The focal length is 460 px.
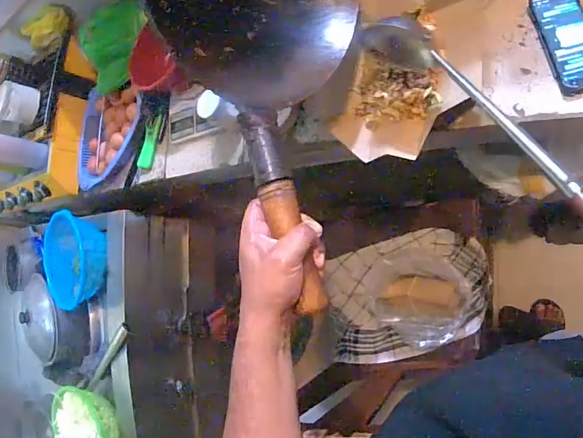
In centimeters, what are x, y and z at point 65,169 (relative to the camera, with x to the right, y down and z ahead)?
(-56.9, -12.3, 102.6)

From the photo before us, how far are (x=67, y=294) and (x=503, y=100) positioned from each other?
3.431 feet

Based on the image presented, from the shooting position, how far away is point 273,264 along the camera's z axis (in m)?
0.415

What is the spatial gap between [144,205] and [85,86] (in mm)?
325

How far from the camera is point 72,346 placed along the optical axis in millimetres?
1084

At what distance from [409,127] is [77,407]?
973mm

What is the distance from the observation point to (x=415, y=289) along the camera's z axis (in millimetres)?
923

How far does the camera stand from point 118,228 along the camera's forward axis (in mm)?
1022

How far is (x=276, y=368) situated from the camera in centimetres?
41.9

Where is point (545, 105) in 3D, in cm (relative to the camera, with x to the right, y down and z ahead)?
(34.0, -16.1, 53.9)

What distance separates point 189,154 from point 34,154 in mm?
448

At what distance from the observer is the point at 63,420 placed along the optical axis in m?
0.976

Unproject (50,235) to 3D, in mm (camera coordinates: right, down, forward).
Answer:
(-611, 33, 1026)

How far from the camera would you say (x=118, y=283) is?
102.2 cm

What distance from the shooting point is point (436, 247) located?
94.0cm

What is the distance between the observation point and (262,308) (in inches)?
16.43
